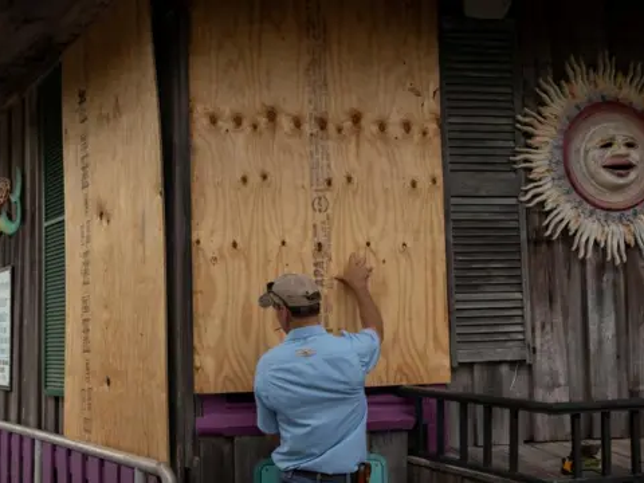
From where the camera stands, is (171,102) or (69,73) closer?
(171,102)

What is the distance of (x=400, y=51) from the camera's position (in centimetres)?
518

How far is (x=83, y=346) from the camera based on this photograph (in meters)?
5.71

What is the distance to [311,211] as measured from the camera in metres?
4.96

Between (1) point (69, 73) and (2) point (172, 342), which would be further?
(1) point (69, 73)

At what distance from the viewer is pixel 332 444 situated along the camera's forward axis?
13.1ft

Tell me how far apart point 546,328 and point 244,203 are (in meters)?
1.87

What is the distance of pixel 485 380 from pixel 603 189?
1310 mm

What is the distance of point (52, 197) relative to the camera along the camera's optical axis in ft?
21.2

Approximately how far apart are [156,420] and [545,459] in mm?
2016

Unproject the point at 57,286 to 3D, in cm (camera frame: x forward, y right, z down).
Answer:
(633, -181, 31)

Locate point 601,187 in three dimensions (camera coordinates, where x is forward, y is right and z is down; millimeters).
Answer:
(5424, 1613, -314)

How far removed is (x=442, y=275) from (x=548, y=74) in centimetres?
138

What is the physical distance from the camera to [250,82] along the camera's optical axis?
496 cm

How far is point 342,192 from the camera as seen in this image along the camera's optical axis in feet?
16.4

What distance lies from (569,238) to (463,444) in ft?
4.77

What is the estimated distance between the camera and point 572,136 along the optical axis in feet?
17.8

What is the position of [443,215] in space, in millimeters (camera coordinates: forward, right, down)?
(5150, 668, -144)

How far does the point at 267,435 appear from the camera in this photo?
4.77 m

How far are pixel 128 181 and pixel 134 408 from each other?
127 centimetres
